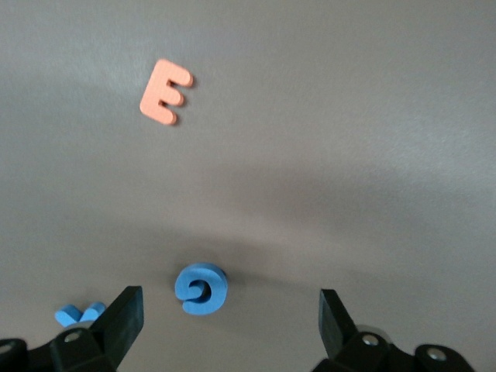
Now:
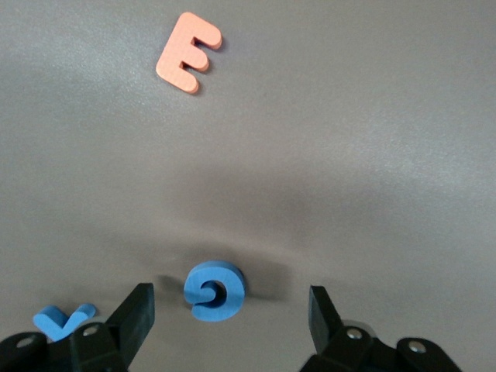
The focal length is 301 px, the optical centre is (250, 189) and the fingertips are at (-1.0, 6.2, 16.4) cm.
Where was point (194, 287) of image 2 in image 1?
[183, 286]
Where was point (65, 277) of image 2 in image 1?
[78, 280]
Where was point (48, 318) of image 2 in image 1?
[67, 314]
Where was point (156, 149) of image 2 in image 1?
[146, 169]
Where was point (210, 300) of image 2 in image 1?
[197, 296]
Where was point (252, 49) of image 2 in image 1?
[219, 85]
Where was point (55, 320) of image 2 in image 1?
[72, 316]
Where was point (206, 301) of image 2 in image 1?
[194, 298]
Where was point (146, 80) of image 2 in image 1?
[132, 116]
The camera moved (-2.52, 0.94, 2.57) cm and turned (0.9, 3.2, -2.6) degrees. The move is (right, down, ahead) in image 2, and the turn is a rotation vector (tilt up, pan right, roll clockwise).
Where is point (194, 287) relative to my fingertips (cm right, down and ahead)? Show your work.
In image 1: (183, 286)
Lens distortion: small
Without the rotation = (183, 286) rotated by (-0.9, -3.2, 2.6) degrees = (160, 289)
Parallax in x = 160 - 194 = -34 px
Pixels from centre = 160 - 250 = -90 px
Depth = (focal length * move right - pixels from centre * move ahead) / parallax = (301 * (-2.52) - (-90) * 2.57) / (-34) = (-758.52 - (-231.3)) / (-34) = -527.22 / (-34) = 15.5 cm
Right of the camera = (x - centre x) * depth / focal length = (194 - 250) * 15.5 / 301 = -2.9 cm
Down from the camera = (y - centre y) * depth / focal length = (287 - 189) * 15.5 / 301 = 5.0 cm
Offset = (right, down, depth) - fingertips = (-2.9, 5.0, 15.5) - (-1.0, 6.2, 16.4) = (-1.9, -1.2, -0.9) cm
Between the fingers? maybe
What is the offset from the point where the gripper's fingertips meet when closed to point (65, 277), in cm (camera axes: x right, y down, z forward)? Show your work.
In image 1: (78, 280)
Lens distortion: small
Without the rotation = (78, 280) rotated by (-0.9, -3.2, 2.6) degrees = (50, 280)
Parallax in x = 50 - 65 = -15 px
Pixels from centre = 50 - 250 = -200 px
Depth = (focal length * move right - pixels from centre * move ahead) / parallax = (301 * (-2.52) - (-200) * 2.57) / (-15) = (-758.52 - (-514)) / (-15) = -244.52 / (-15) = 16.3 cm
Right of the camera = (x - centre x) * depth / focal length = (65 - 250) * 16.3 / 301 = -10.0 cm
Down from the camera = (y - centre y) * depth / focal length = (277 - 189) * 16.3 / 301 = 4.8 cm
Offset = (right, down, depth) - fingertips = (-10.0, 4.8, 16.3) - (-1.0, 6.2, 16.4) = (-9.0, -1.4, -0.1) cm
Between the fingers? no
